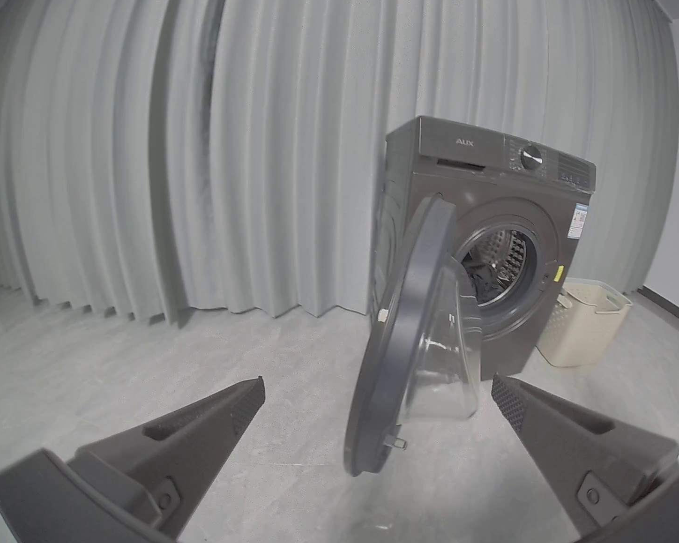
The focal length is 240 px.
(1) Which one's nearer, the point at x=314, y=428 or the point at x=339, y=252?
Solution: point at x=314, y=428
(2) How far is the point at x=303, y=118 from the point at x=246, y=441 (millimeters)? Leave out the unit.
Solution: 1113
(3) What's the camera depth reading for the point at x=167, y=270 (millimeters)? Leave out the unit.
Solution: 940
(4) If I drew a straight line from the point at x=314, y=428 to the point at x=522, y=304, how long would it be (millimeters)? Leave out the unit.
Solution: 756
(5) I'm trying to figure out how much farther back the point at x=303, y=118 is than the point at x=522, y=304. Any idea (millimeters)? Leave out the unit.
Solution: 197
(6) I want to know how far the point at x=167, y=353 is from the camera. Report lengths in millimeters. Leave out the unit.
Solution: 905
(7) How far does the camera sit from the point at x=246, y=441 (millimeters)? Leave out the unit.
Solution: 624
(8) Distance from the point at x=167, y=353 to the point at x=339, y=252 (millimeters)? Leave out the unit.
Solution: 874
